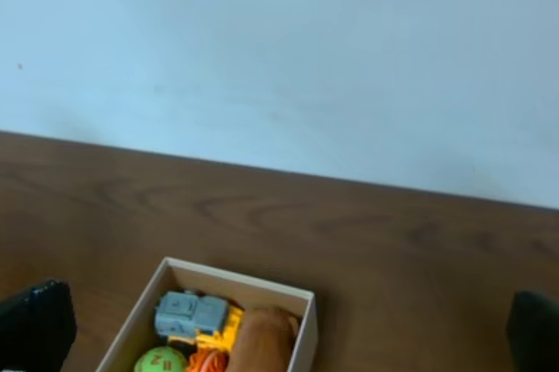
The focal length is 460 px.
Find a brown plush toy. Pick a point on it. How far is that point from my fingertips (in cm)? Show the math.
Where the fingertips would meet: at (285, 321), depth ≈ 9.5 cm
Brown plush toy: at (267, 334), depth ≈ 48.5 cm
Forward = object depth - fingertip depth = 48.5 - 9.5 = 39.0 cm
Right of the fingertips ≈ -2.0 cm
Down from the fingertips ≈ 15.7 cm
Distance = sqrt(forward^2 + right^2 + down^2) = sqrt(39.0^2 + (-2.0)^2 + 15.7^2) = 42.1 cm
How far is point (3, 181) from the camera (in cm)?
86.0
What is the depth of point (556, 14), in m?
0.501
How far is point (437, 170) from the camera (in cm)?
70.1
